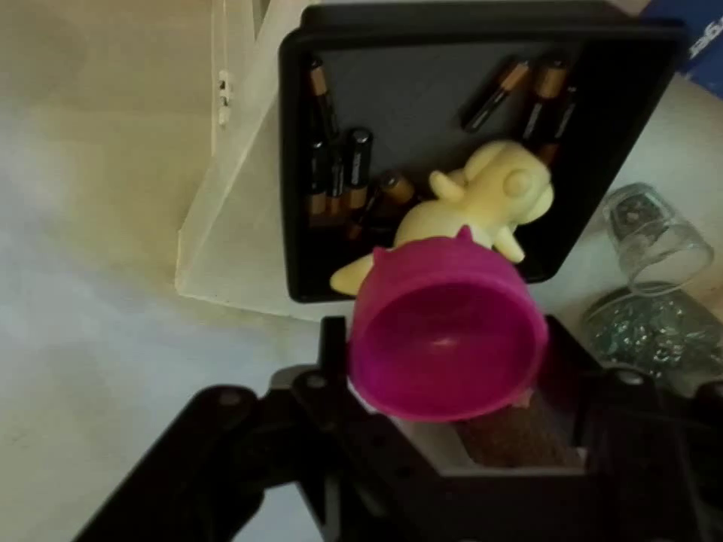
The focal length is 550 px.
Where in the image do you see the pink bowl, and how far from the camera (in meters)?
(446, 354), 0.175 meters

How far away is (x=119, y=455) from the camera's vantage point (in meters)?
0.304

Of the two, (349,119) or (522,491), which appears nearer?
(522,491)

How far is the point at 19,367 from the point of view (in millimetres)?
300

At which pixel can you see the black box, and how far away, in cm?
(480, 32), 21.1 cm

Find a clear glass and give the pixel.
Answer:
(658, 237)

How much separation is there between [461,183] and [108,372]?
237mm

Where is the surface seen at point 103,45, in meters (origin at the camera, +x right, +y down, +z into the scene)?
(-0.229, -0.200, 0.483)

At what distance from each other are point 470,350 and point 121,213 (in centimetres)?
31.4

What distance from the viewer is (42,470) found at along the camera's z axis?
27.8 cm

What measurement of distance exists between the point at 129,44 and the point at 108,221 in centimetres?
21.1

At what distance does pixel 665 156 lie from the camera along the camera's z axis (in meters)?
0.368

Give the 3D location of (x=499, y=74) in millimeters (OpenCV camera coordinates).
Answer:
(71, -101, 287)

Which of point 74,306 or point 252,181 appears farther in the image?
point 74,306

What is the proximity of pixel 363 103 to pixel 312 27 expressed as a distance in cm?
8.4

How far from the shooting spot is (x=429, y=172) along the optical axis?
32.3 centimetres

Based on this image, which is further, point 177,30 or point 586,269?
point 177,30

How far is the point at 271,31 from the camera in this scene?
0.283m

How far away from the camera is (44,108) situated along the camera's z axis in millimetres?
410

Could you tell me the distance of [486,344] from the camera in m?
0.171
